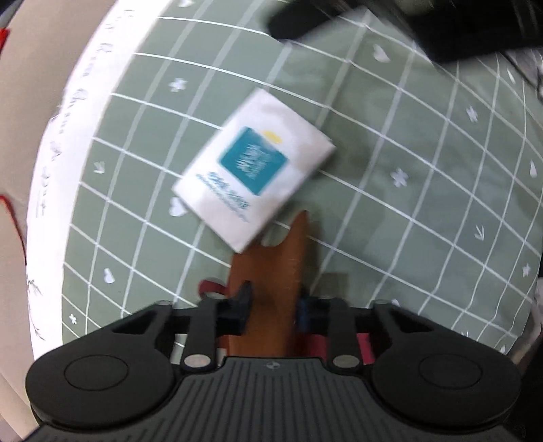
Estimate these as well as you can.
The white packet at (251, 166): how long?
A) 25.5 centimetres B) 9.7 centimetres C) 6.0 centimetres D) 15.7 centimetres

B)

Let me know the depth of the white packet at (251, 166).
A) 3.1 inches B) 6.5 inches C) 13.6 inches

B)

